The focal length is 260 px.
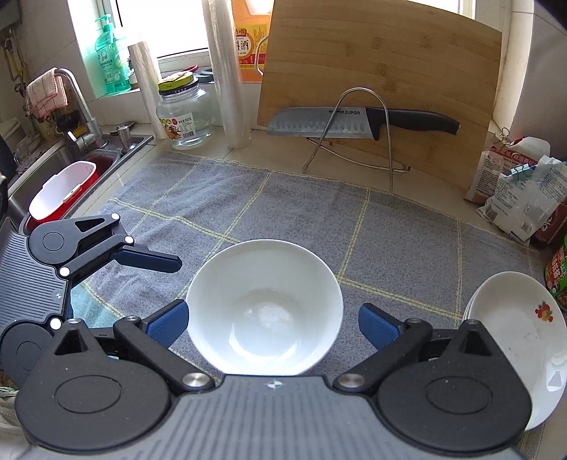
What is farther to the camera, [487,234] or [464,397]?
[487,234]

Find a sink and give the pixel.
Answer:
(45, 166)

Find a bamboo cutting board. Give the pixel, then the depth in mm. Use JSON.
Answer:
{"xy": [382, 70], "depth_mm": 282}

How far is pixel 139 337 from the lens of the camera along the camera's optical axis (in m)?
0.075

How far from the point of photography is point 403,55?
0.838 feet

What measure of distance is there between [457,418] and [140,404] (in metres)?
0.062

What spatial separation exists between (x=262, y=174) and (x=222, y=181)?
63mm

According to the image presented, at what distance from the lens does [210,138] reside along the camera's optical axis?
0.514 metres

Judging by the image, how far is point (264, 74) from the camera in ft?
1.208

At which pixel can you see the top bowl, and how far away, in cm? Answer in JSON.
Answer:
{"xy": [264, 311], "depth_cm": 22.4}

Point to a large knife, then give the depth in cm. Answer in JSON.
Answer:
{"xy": [354, 120], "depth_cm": 32.8}

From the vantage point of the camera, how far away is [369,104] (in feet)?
1.012

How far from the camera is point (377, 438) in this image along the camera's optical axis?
0.034 m

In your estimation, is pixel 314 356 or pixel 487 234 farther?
pixel 487 234

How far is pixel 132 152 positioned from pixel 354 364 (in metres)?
0.591

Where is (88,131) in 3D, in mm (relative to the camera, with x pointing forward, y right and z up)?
(555, -521, 311)

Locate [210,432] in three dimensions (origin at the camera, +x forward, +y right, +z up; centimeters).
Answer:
(3.6, -1.1, -3.3)

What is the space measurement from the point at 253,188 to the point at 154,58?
0.379 metres

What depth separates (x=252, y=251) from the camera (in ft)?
0.691

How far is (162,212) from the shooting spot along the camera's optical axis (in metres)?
0.374

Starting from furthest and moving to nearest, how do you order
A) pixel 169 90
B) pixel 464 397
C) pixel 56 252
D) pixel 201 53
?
1. pixel 201 53
2. pixel 169 90
3. pixel 56 252
4. pixel 464 397
